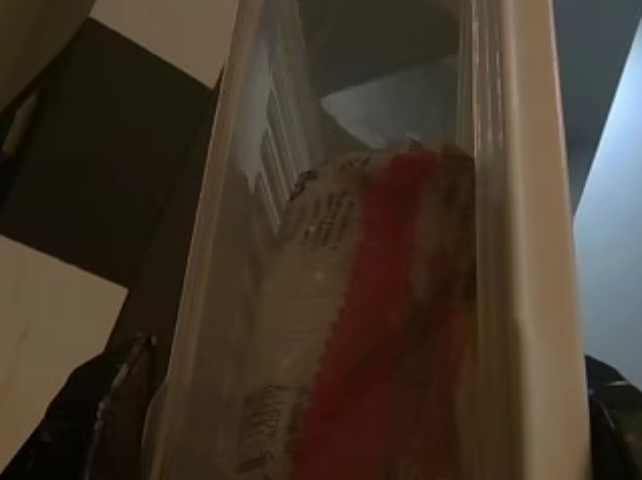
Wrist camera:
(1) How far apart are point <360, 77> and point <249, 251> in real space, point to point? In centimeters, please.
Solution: Roughly 3.8 centimeters
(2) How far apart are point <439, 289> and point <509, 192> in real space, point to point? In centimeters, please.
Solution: Roughly 1.5 centimeters
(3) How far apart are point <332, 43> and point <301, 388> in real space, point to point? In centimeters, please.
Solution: Roughly 7.0 centimeters
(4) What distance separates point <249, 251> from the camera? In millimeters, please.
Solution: Roughly 127 millimeters
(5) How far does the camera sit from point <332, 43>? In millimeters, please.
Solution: Roughly 148 millimeters
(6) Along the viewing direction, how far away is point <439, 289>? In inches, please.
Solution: Roughly 4.0 inches
